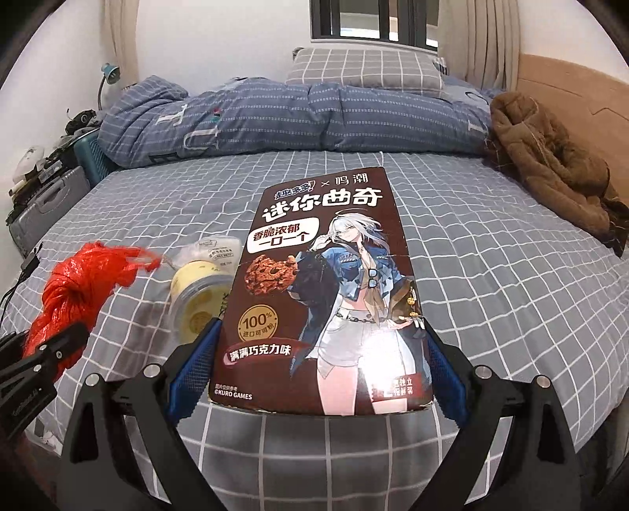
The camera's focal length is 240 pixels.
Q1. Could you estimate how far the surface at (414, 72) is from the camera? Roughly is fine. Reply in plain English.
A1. The surface at (414, 72) is at a depth of 25in.

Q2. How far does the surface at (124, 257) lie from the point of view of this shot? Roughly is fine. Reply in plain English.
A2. As far as I can tell, the surface at (124, 257) is 6in from the camera.

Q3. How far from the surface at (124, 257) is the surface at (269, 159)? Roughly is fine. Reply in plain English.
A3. Going straight from the surface at (269, 159) to the surface at (124, 257) covers 23in.

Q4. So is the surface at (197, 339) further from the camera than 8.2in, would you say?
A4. no

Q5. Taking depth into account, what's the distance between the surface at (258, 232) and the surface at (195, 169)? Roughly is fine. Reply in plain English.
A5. The estimated distance from the surface at (195, 169) to the surface at (258, 232) is 27in.

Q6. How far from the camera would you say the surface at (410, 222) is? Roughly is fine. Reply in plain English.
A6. As far as I can tell, the surface at (410, 222) is 15in from the camera.

